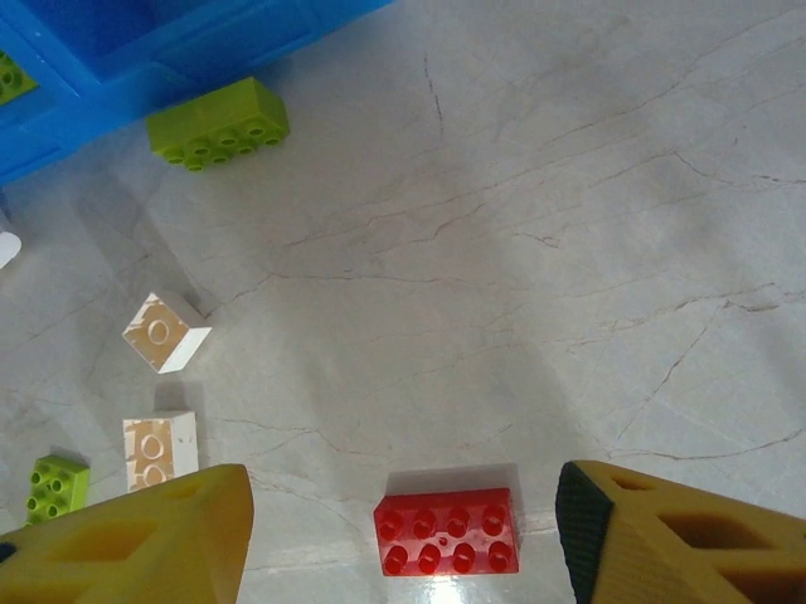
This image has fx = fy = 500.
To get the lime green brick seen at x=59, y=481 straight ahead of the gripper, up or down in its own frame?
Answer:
Down.
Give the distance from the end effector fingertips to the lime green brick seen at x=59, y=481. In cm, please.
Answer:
Around 28.6 centimetres.
